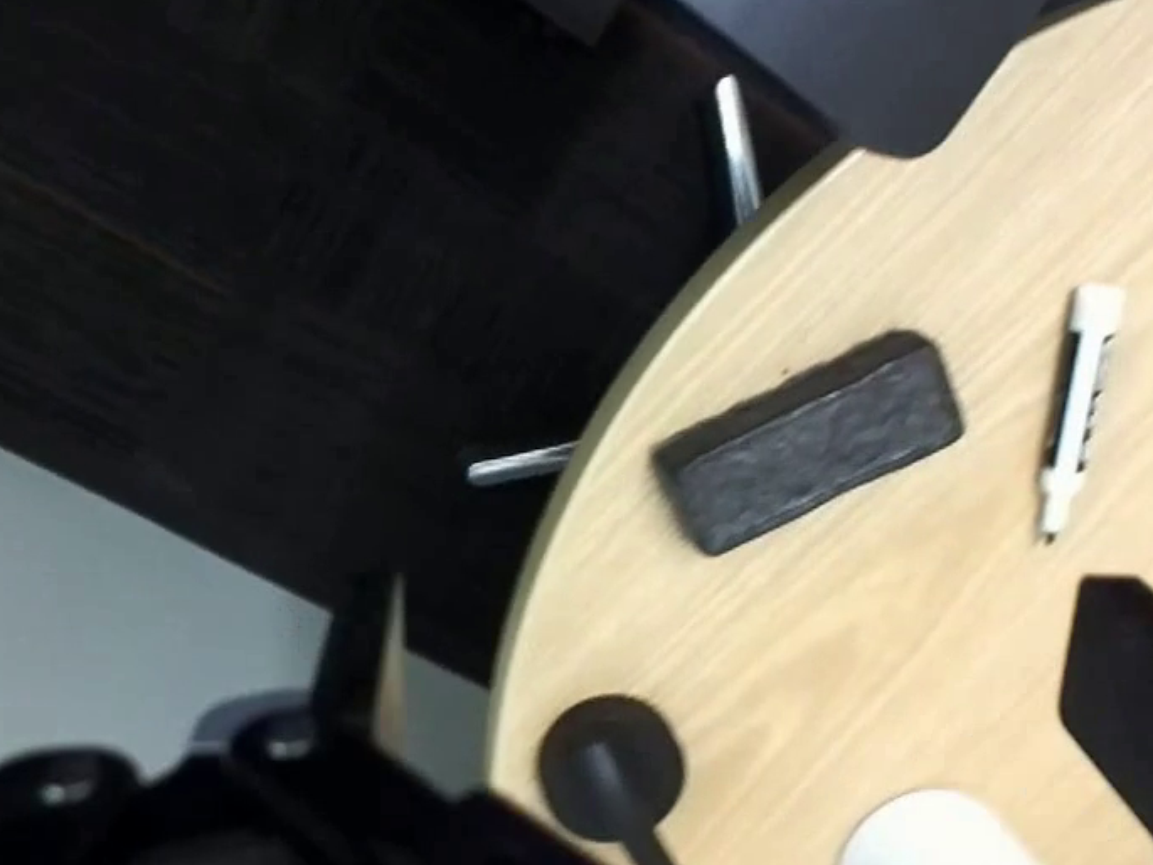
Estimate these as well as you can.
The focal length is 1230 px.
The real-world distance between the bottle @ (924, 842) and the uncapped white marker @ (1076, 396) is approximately twenty-two centimetres.
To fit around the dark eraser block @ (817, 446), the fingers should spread five centimetres.
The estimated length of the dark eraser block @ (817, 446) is thirteen centimetres.
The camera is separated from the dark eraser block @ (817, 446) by fifty-two centimetres.
